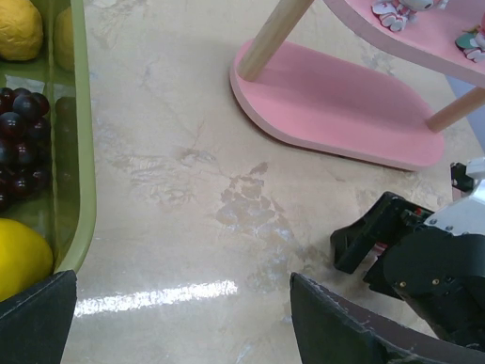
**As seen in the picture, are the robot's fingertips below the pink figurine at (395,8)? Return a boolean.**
True.

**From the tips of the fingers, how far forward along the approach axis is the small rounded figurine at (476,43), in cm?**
29.7 cm.

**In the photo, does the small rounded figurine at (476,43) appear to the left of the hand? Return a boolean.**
False

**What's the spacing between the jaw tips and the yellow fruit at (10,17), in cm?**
31.6 cm.

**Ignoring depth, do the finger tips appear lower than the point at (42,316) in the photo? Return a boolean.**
False.

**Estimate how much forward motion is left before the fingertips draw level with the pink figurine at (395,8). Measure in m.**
0.282 m.

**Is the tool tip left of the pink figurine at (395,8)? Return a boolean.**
True

